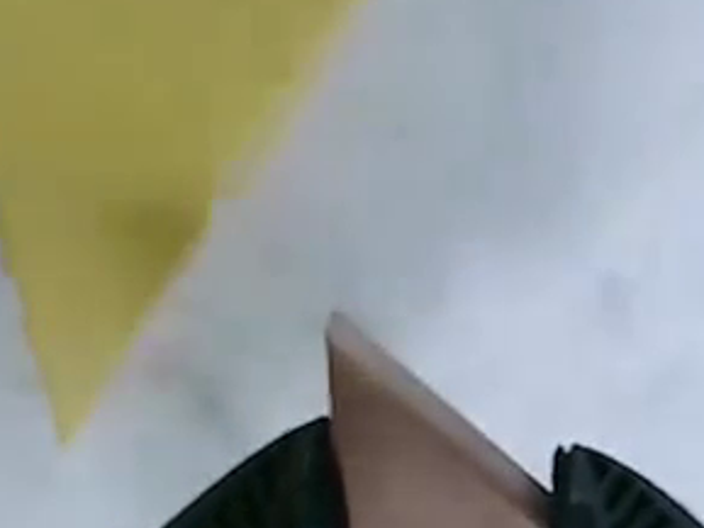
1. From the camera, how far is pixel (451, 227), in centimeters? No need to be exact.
14
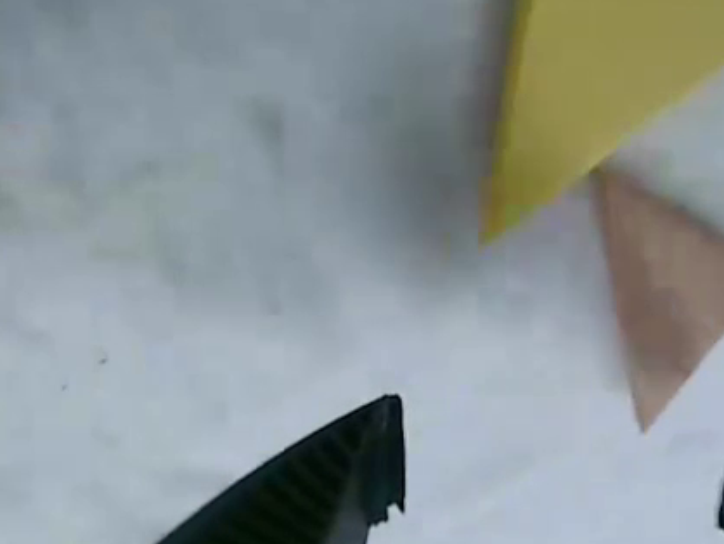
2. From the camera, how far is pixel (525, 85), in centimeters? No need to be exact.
13
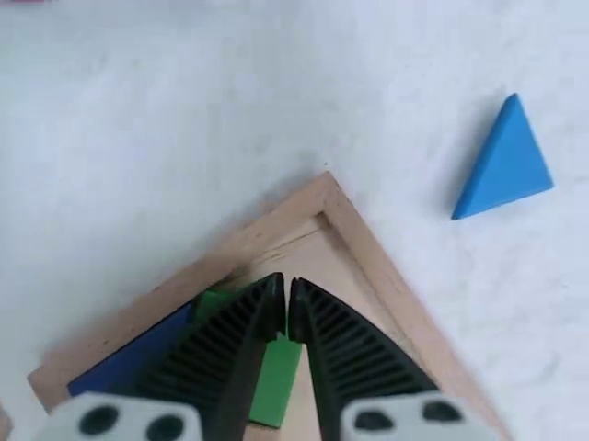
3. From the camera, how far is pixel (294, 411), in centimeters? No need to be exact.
14
